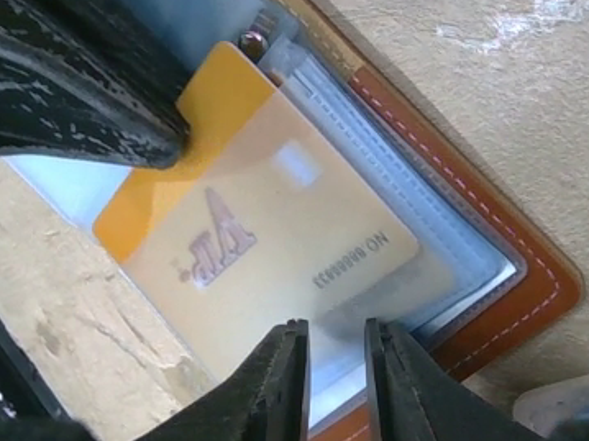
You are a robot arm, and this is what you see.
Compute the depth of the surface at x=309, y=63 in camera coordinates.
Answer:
13.2 centimetres.
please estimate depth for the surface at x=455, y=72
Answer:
12.2 centimetres.
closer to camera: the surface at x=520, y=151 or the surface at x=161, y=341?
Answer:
The surface at x=520, y=151.
